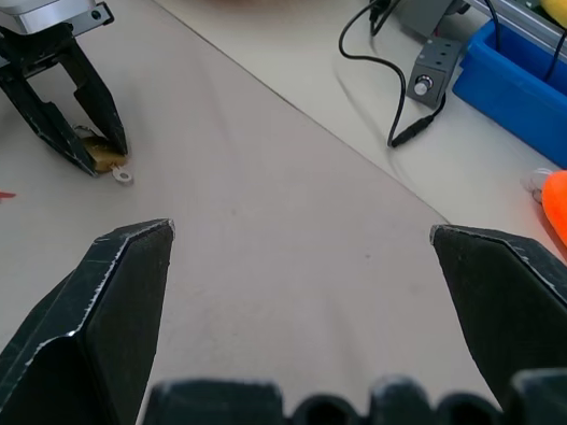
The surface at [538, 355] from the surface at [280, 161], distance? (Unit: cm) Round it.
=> Best guess: 27 cm.
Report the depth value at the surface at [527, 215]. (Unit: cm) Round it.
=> Maybe 38 cm.
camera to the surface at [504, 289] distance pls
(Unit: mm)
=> 75 mm, roughly.
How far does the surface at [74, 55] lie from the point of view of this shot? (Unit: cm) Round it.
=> The camera is 26 cm from the surface at [74, 55].
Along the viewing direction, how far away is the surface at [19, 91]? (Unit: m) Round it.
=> Roughly 0.24 m.
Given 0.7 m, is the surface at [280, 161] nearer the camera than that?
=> yes
